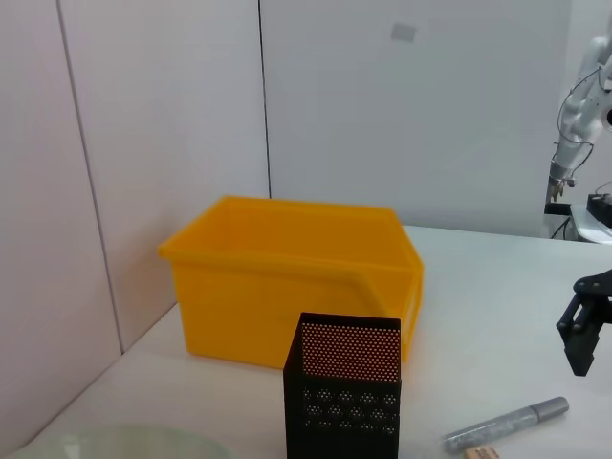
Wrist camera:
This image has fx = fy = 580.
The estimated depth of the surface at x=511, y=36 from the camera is 73.5 cm.
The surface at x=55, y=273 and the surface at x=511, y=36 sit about 59.9 cm from each other.
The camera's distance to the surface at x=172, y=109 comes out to 60.8 cm.
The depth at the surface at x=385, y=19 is 76.5 cm.
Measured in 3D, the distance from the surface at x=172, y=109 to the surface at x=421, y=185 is 39.0 cm.
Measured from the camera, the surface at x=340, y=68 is 80.5 cm away.
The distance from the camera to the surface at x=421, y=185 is 84.1 cm.
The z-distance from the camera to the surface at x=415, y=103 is 79.7 cm.
